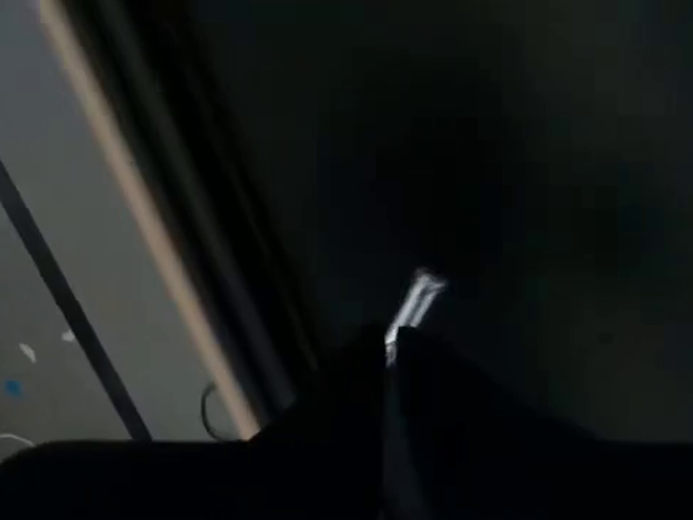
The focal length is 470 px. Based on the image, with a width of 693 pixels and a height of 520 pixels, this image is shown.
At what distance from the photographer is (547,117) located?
0.119m

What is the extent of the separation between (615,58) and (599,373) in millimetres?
80

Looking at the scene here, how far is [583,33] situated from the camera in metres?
0.111

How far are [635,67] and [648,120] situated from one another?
0.013 m

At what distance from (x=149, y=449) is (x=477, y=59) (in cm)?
11.7

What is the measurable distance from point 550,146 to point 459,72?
30 mm

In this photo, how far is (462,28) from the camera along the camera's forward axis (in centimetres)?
11.7

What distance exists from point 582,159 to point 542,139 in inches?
0.45

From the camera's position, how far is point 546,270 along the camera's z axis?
0.424 ft

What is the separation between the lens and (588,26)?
0.364 ft

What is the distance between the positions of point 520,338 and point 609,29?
81 mm

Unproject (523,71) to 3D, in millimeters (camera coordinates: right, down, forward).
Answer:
(44, -47, 117)

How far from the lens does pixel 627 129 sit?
11.5cm

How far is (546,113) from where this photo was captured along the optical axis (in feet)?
0.389

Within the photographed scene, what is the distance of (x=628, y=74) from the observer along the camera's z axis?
112 millimetres

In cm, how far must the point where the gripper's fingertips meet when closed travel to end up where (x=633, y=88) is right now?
8.6

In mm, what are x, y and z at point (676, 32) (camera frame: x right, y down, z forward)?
(76, -52, 107)

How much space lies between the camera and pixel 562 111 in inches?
4.63

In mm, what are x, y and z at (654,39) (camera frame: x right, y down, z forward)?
(72, -51, 109)

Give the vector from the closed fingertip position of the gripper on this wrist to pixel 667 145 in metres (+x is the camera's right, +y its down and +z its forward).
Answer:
(0.069, -0.048, 0.005)
